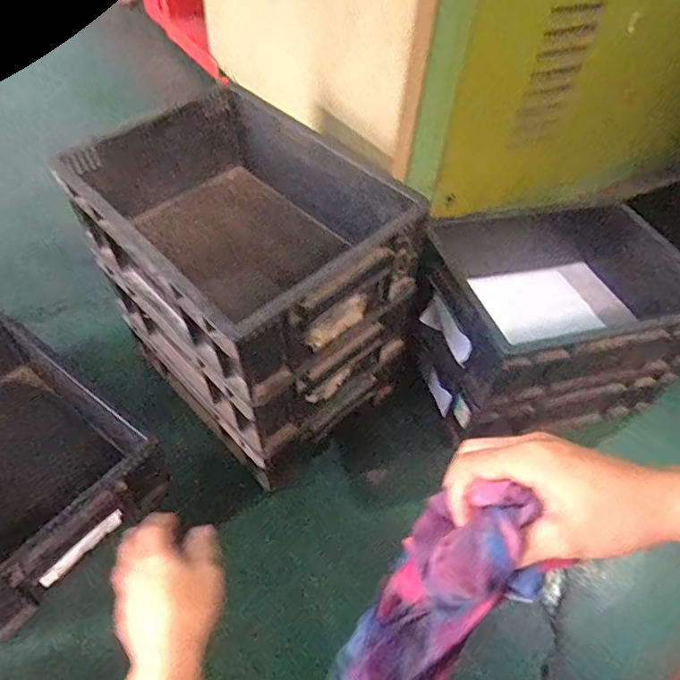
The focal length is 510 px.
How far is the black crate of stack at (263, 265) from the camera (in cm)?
56.0
